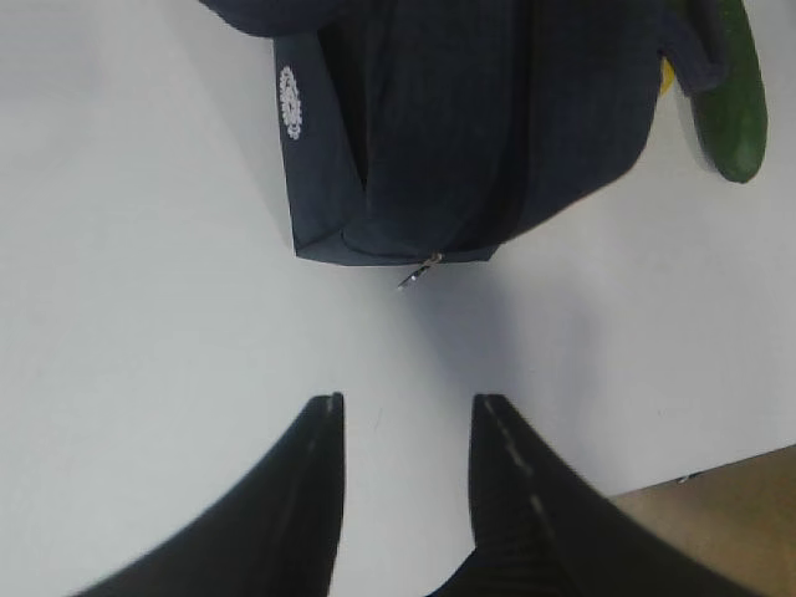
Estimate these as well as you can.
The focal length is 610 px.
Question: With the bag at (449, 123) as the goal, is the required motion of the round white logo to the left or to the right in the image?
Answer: Right

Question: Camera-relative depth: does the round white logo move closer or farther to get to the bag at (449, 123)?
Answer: Closer

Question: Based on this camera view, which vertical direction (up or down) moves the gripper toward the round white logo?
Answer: Up

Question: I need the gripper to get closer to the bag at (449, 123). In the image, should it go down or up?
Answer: Up

